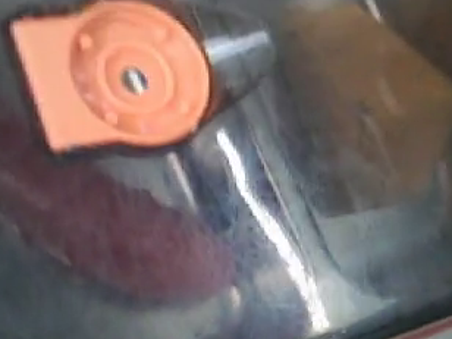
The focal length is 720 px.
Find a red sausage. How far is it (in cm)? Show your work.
Location: (147, 250)
Endpoints: (37, 246), (88, 164)
Span in pixels = sqrt((88 - 37)^2 + (246 - 164)^2) = 97 px
Real span ≈ 2.8 cm
Distance from the camera = focal length * real span / span in pixels = 720 * 2.8 / 97 = 20.8 cm
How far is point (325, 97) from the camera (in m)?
0.230
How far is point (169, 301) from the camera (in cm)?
21.6
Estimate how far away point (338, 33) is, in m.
0.238
